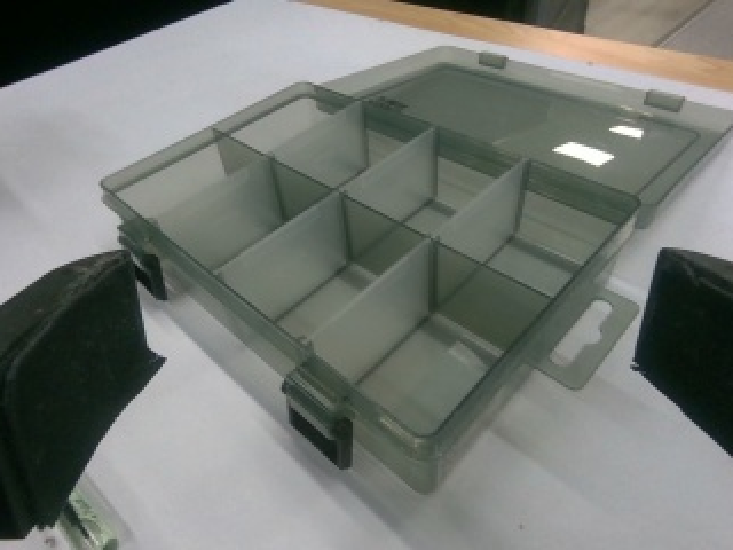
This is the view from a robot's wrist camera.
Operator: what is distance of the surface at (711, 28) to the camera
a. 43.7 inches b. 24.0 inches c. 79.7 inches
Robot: c
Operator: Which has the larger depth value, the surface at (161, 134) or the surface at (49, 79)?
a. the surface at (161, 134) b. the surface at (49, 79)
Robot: b
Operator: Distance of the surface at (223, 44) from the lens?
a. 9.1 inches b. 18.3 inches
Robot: b
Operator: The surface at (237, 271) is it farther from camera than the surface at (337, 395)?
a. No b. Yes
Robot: b
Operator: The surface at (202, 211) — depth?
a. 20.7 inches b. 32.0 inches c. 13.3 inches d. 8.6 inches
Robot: d
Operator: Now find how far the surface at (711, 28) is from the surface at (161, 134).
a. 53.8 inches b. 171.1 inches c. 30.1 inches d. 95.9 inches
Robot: d
